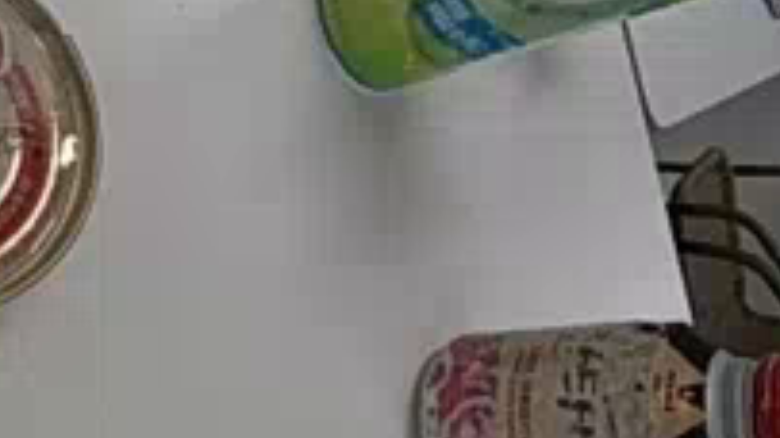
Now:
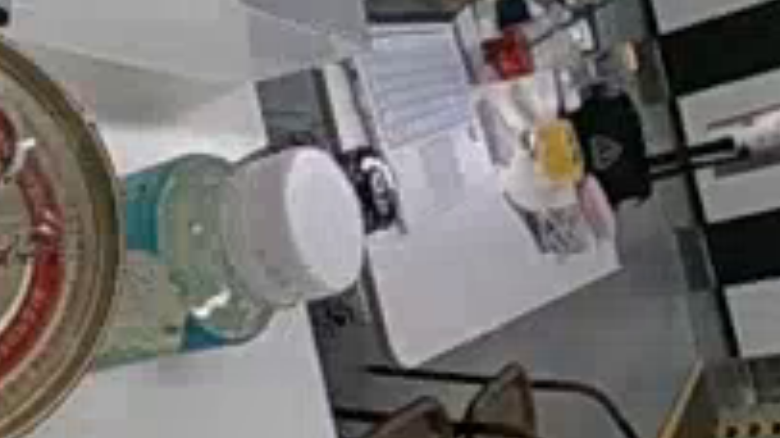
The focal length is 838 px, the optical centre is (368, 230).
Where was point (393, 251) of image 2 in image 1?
hidden
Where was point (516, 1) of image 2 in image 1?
out of view
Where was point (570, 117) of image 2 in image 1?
out of view
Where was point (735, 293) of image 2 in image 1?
out of view
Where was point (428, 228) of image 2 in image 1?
out of view
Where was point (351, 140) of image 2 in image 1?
out of view
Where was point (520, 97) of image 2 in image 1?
out of view
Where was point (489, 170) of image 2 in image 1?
out of view
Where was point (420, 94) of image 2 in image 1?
out of view
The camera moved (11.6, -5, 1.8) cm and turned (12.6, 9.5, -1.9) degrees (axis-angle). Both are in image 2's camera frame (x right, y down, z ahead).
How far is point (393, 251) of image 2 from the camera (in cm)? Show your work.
Match in image 1: hidden, so can't triangulate
Depth ≈ 90.5 cm
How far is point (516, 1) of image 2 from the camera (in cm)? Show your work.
Match in image 1: out of view, so can't triangulate
Depth ≈ 145.0 cm
